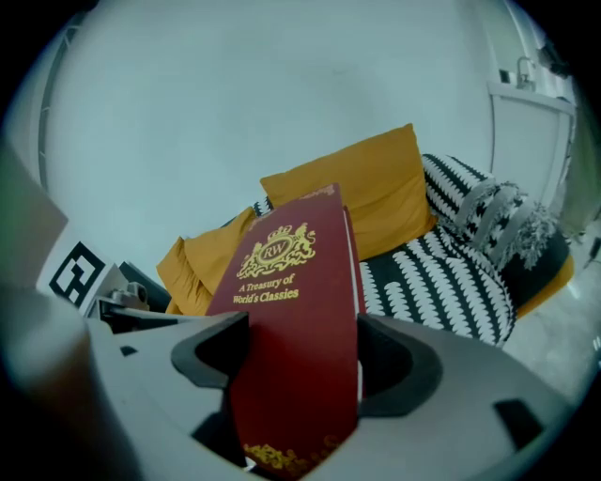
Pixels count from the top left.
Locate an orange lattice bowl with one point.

Not in this picture.

The spot at pixel (171, 216) or the book located at (296, 325), which one's closer?

book located at (296, 325)

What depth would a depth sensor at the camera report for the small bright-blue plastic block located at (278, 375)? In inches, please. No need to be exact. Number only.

Not in this picture.

